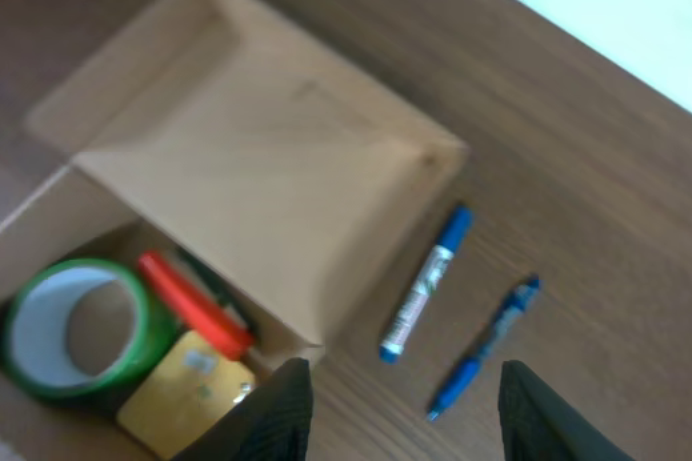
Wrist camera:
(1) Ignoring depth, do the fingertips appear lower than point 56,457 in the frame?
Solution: no
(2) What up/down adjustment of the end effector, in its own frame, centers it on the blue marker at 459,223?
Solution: down by 83 millimeters
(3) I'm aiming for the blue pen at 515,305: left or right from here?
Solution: right
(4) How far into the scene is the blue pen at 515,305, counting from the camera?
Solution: about 358 millimeters
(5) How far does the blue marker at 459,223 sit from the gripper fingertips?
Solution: about 277 millimeters
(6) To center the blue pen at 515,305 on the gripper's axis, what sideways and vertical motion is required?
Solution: right by 88 millimeters, down by 142 millimeters
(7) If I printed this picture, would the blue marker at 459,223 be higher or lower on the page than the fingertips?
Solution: higher
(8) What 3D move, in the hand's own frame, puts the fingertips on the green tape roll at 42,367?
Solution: left by 247 millimeters, down by 139 millimeters, forward by 148 millimeters
